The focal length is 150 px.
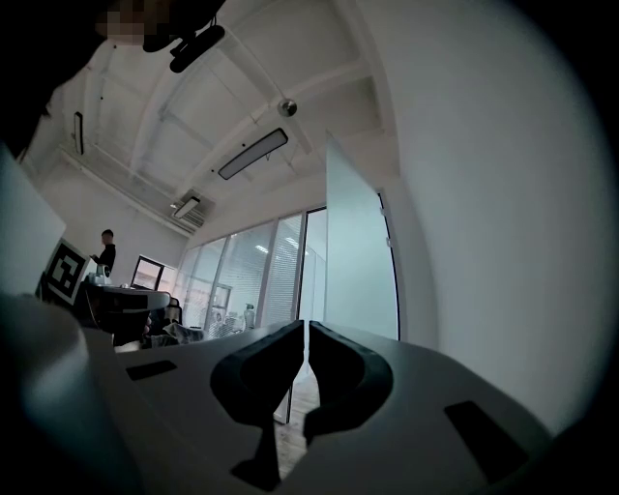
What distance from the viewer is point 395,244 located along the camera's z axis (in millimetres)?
1156

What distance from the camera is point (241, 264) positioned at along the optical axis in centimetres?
203.5

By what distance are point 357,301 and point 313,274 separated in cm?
92.8

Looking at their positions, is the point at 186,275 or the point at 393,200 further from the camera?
the point at 186,275

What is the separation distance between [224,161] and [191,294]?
2.843 metres

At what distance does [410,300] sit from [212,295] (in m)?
2.677

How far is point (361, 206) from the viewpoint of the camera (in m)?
0.876

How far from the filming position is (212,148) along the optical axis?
85.67 inches

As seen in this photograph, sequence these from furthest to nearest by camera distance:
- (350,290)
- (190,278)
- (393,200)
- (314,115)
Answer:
(190,278), (314,115), (393,200), (350,290)

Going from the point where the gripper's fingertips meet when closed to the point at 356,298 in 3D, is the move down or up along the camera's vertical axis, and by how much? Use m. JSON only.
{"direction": "down", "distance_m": 0.136}

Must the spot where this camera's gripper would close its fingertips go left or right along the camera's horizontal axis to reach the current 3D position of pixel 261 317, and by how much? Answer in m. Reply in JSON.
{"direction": "left", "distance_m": 0.513}

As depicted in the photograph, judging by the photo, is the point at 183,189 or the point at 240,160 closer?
the point at 240,160

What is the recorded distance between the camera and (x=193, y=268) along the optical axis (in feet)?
9.492

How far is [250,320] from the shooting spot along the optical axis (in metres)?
1.566

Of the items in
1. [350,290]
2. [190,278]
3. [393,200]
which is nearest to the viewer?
[350,290]

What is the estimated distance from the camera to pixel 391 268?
42.44 inches

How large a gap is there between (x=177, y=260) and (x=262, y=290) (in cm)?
398.3

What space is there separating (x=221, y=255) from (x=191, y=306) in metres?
1.297

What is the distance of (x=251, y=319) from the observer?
61.60 inches

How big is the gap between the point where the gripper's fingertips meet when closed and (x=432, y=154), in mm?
978

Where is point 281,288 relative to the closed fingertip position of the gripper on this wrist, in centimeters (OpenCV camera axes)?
(-27.9, 37.5, 143.2)

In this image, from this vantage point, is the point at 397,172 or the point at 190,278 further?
the point at 190,278

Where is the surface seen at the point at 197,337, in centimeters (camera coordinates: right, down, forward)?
(-106.8, 85.9, 108.6)

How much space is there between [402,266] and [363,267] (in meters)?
0.654

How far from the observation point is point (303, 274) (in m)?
1.504

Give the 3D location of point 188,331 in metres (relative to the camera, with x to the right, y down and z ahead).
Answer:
(-1.112, 0.760, 1.022)

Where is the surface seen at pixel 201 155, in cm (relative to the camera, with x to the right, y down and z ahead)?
(-215.4, -189.9, 226.9)
